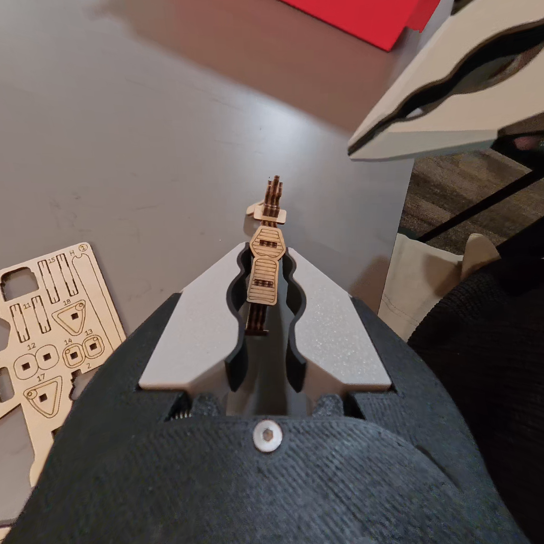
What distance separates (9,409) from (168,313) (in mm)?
113

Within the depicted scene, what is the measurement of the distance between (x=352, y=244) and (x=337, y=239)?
0.041ft

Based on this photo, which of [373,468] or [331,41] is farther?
[331,41]

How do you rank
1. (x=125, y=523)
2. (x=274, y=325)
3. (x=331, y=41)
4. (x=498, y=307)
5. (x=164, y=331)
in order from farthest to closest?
(x=331, y=41) > (x=498, y=307) > (x=274, y=325) > (x=164, y=331) > (x=125, y=523)

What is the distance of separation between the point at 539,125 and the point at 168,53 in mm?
265

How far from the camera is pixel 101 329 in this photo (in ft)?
0.450

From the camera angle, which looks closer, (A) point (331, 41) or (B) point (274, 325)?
(B) point (274, 325)

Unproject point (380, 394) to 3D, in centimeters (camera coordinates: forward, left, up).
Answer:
(6.2, -2.8, -3.2)

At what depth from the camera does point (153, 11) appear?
225mm

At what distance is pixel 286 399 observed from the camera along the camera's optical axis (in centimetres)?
14.5

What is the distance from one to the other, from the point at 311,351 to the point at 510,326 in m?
0.189

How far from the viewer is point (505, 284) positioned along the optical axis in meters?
0.229

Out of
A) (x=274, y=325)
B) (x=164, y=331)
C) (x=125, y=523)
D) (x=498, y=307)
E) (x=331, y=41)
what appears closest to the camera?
(x=125, y=523)

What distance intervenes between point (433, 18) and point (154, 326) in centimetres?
47.4

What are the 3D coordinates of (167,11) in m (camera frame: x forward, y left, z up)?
(0.228, 0.099, 0.246)

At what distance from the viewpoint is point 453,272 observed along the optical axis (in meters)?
0.289

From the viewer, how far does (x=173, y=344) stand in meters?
0.074

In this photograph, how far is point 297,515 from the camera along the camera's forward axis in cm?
4.0

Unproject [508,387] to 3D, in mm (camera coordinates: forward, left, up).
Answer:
(151, -148, -72)

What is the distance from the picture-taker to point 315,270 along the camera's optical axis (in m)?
0.111

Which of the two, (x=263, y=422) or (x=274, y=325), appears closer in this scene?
(x=263, y=422)

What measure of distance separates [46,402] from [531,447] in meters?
0.257

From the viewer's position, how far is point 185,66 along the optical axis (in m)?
0.211
